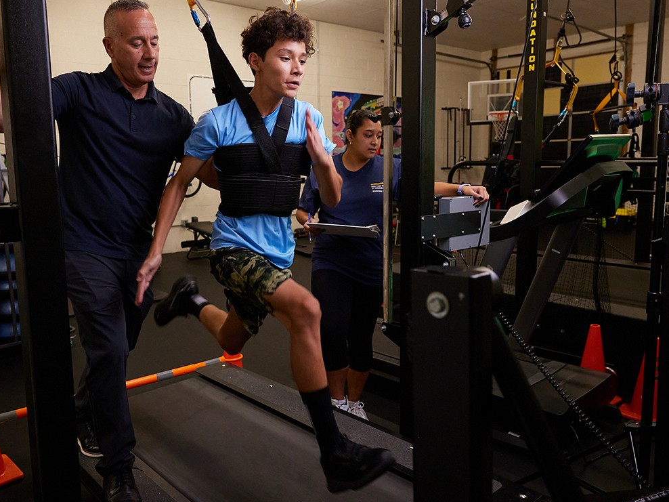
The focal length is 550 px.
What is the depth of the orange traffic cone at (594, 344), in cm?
313.9
